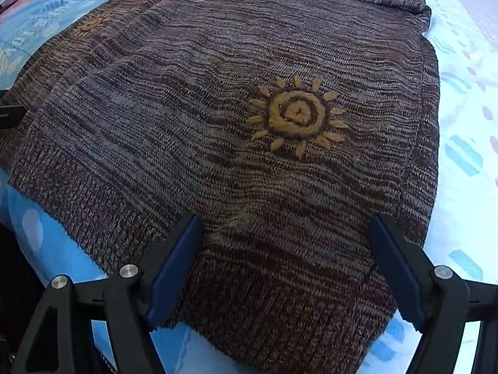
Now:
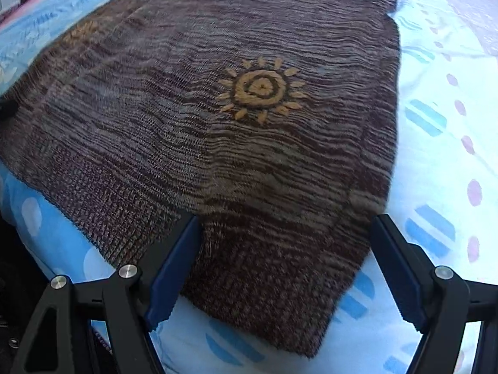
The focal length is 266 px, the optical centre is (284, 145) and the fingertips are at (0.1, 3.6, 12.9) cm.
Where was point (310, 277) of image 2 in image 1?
[342, 325]
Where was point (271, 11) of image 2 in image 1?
[304, 21]
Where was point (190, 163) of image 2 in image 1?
[215, 197]
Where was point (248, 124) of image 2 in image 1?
[285, 157]
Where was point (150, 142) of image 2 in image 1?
[169, 167]
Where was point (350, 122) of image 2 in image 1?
[393, 160]
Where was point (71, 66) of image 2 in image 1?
[79, 63]
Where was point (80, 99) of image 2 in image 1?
[89, 104]
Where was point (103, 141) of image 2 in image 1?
[114, 157]
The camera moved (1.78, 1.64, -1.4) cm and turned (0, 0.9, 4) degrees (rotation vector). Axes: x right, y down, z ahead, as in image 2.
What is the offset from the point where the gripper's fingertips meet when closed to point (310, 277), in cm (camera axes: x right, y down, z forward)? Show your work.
Same point in image 1: (342, 325)
Lens distortion: too large to triangulate
Estimated depth ≈ 10.6 cm
Right of the camera ≈ 1.1 cm
Down from the camera ≈ 5.8 cm
From the fingertips = (right, down, depth) - fingertips = (1.1, 5.8, 10.6) - (0.1, 3.6, 12.9) = (1.0, 2.2, -2.3) cm
Would closing now pinch that exact spot? maybe
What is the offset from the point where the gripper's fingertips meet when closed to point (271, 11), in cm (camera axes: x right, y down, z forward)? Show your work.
Same point in image 1: (304, 21)
Lens distortion: too large to triangulate
Estimated depth ≈ 22.5 cm
Right of the camera ≈ -1.2 cm
Down from the camera ≈ -12.4 cm
From the fingertips = (right, down, depth) - fingertips = (-1.2, -12.4, 22.5) - (0.1, 3.6, 12.9) = (-1.3, -16.0, 9.6) cm
Would closing now pinch that exact spot? no
